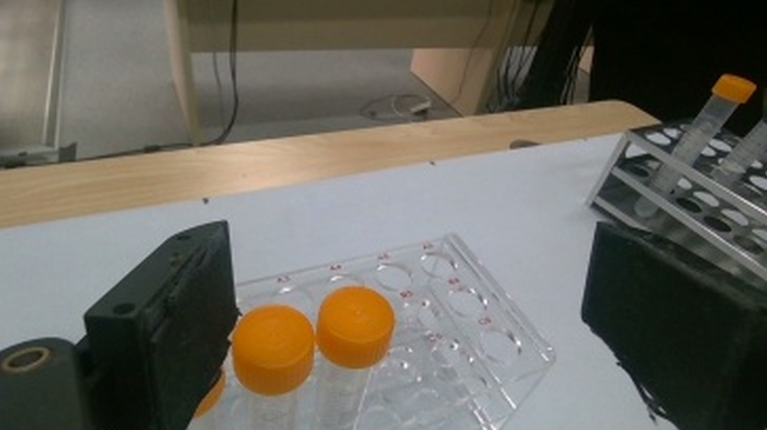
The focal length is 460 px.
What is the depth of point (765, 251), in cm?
30.1
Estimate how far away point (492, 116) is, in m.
0.553
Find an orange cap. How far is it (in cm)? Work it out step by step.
Position in the image: (355, 329)
Opposite edges: (355, 287), (355, 367)
Size in the image = 367 - 287 = 80 px
Real size ≈ 2.2 cm
Distance from the camera = focal length * real size / size in the image = 460 * 2.2 / 80 = 12.7 cm
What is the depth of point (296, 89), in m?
2.051
